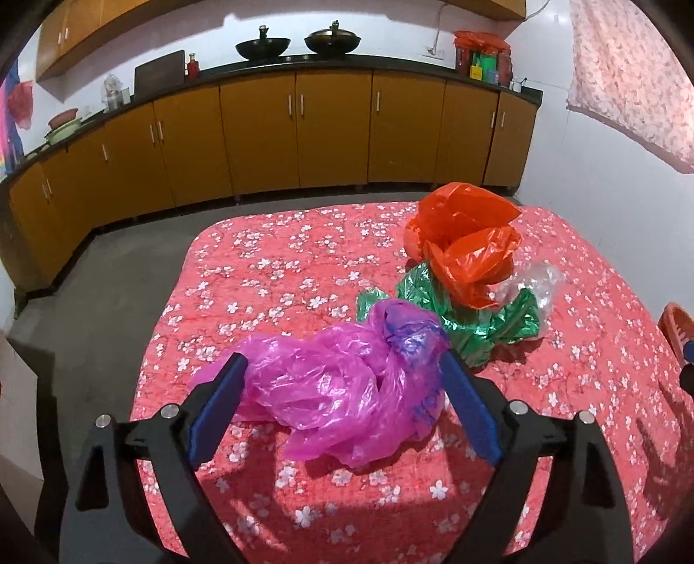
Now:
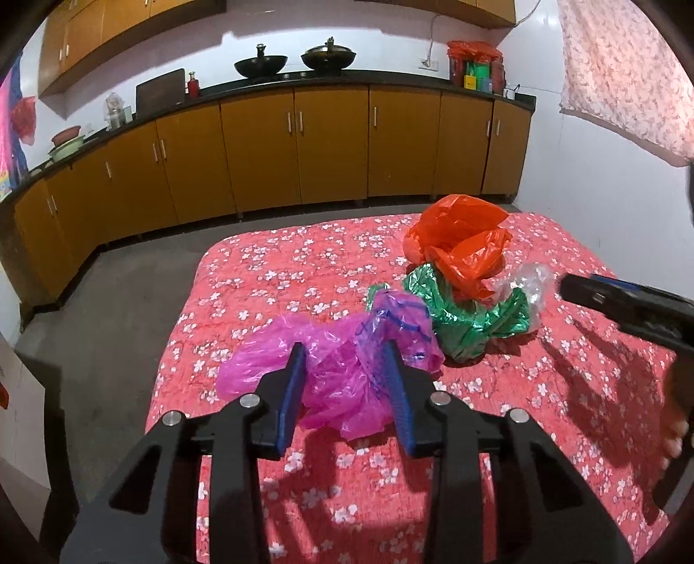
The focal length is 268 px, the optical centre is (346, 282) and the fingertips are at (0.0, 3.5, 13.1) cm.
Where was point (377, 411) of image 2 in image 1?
[393, 432]
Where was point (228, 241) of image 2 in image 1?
[220, 224]
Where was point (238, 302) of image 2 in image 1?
[228, 292]
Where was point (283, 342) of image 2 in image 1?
[273, 345]
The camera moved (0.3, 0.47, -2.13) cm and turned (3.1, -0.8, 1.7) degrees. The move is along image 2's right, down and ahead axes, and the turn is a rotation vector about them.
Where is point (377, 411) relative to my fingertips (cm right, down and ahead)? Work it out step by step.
Same point in image 1: (393, 432)
Lens distortion: too large to triangulate
Depth by eye ~ 10.9 cm
Right of the camera ~ 1.4 cm
Down from the camera ~ 5.7 cm
From the fingertips = (right, down, depth) - fingertips = (1.4, 5.7, 10.9) - (0.0, 3.5, 13.1) = (1.4, 2.2, -2.2) cm
Between the fingers? maybe
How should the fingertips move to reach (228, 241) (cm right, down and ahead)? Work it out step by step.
Same point in image 1: (220, 224)
Lens distortion: small
Without the rotation = (220, 224) rotated by (-3.1, 0.8, -1.7) degrees = (224, 243)
Shift in x = 224 - 228 = -4 px, too small to triangulate
Depth by eye ~ 31.5 cm
Right of the camera ~ -15.1 cm
Down from the camera ~ -5.3 cm
From the fingertips = (right, down, depth) - fingertips = (-15.1, -5.3, 31.5) - (0.0, 3.5, 13.1) = (-15.1, -8.8, 18.4) cm
Between the fingers? no
